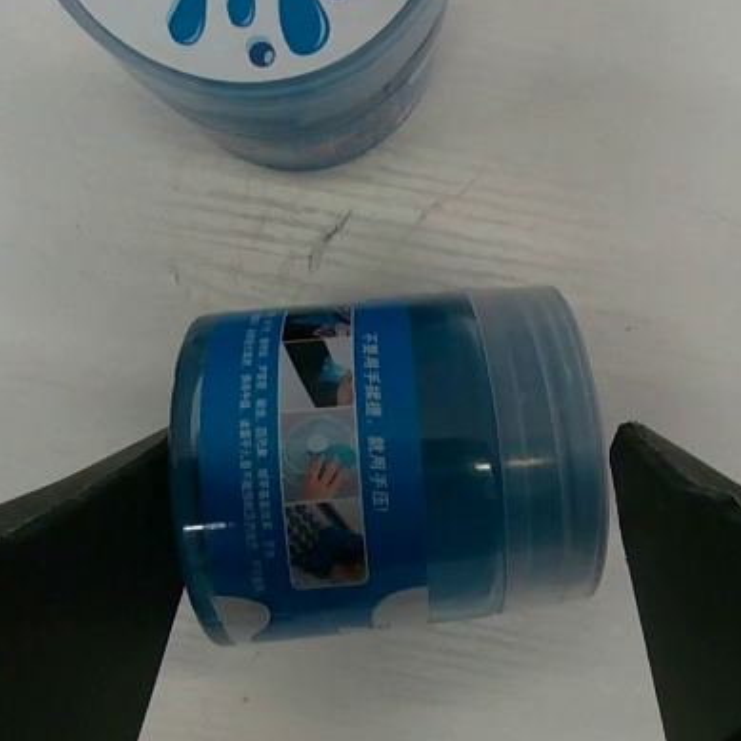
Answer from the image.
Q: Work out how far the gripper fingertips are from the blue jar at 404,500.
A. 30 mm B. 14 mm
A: A.
